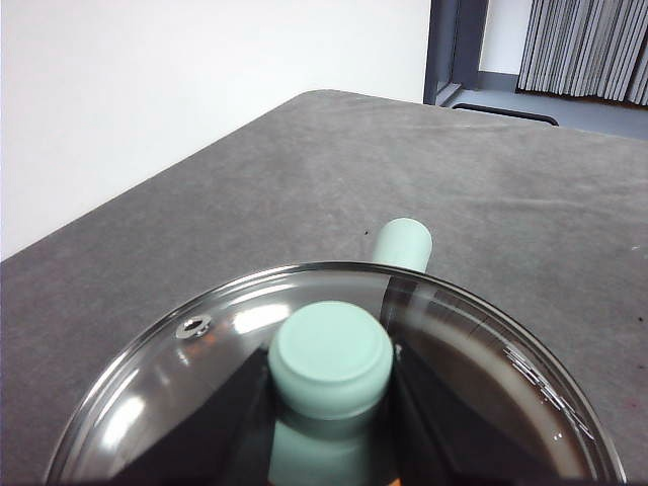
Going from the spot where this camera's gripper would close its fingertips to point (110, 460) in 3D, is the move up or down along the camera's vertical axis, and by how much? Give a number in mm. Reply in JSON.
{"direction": "down", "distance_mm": 37}

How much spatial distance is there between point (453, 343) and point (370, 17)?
3.078ft

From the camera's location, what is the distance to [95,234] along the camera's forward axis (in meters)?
0.478

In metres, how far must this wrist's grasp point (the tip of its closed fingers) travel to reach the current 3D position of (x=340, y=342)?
0.015

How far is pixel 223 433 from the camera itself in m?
0.078

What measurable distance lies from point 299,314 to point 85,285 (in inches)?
14.39

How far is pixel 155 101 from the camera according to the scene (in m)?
0.552

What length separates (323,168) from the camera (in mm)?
583

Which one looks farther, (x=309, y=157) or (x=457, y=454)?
(x=309, y=157)

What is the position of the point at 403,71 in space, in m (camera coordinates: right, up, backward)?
(0.186, 0.449, -1.202)

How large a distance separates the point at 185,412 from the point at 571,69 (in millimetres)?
3294

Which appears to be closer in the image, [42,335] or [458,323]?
[458,323]

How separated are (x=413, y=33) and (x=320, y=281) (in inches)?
45.59

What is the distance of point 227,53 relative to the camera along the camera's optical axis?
63.1 centimetres

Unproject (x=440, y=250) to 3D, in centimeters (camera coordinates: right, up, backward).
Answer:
(10.5, -0.7, -44.2)

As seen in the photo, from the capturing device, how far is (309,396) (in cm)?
10.0

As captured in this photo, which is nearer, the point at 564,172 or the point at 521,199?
the point at 521,199

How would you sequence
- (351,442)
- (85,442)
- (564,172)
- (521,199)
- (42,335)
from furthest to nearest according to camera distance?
(564,172), (521,199), (42,335), (85,442), (351,442)

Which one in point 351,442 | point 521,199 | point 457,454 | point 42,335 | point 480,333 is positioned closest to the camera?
point 457,454

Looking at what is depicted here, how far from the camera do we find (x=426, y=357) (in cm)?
17.1

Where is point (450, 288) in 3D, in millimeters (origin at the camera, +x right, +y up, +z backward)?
(47, -18, -182)

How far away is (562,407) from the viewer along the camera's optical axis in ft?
0.470

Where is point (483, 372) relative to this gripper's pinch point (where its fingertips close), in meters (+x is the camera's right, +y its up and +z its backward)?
(0.052, -0.016, -0.039)

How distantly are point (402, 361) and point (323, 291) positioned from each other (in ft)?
0.295

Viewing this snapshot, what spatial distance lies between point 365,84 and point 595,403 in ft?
2.814

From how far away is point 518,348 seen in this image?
6.31 inches

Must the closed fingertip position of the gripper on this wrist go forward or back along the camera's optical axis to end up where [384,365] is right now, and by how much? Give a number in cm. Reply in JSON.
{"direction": "back", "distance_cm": 2.2}
